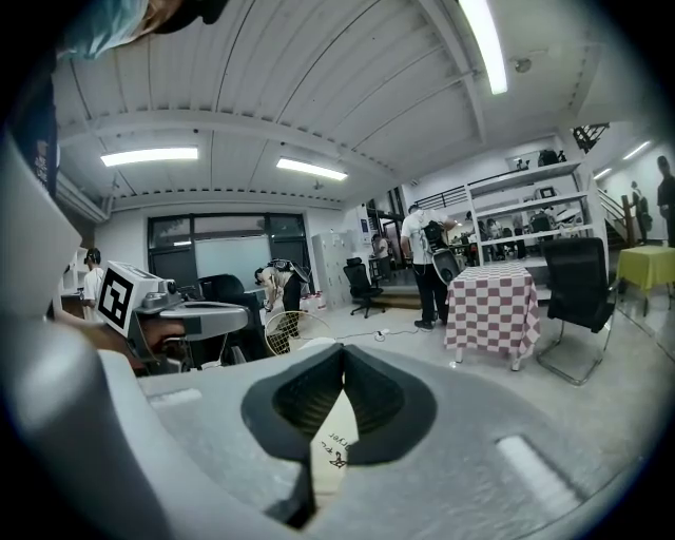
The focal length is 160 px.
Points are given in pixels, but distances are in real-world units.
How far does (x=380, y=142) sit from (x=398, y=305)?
3.010 m

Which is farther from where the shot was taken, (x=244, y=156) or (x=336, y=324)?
(x=336, y=324)

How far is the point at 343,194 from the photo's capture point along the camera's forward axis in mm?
4225

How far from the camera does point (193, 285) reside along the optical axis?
2.508m

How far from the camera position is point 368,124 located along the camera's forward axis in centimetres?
184.6

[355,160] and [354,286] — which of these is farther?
[354,286]

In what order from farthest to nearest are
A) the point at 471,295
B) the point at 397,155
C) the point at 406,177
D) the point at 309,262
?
the point at 309,262
the point at 406,177
the point at 397,155
the point at 471,295

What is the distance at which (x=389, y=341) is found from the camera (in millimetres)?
1879

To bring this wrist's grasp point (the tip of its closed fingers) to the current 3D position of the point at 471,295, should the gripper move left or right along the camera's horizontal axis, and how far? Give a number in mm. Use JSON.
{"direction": "right", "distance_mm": 1030}

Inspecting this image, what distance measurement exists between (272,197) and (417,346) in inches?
153.59

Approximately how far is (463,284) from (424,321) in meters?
1.100

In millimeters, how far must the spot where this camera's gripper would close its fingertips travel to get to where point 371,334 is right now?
2290

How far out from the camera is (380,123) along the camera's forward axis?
1.839 metres

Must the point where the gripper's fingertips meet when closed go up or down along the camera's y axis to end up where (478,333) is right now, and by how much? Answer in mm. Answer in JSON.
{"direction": "down", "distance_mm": 516}

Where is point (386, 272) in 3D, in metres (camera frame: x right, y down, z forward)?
(1.386, 0.258, 4.830)

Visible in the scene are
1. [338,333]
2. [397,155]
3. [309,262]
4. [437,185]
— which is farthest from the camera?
[437,185]

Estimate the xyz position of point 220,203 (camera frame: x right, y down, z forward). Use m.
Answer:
(-2.439, -1.239, 2.662)

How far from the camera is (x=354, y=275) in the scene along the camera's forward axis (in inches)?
126.54

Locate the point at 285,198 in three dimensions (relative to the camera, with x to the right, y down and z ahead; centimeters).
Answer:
(-135.5, -157.4, 356.2)

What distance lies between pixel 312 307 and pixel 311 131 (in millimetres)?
3181

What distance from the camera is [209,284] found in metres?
0.828

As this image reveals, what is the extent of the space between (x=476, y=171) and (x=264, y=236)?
28.292 ft

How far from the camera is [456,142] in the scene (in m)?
2.217

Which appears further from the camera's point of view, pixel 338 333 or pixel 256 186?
pixel 256 186

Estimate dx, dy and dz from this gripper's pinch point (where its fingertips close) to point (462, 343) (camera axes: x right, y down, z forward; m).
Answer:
(1.051, 0.632, 0.999)

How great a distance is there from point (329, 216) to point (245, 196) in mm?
2301

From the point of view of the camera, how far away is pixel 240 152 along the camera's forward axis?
1.855m
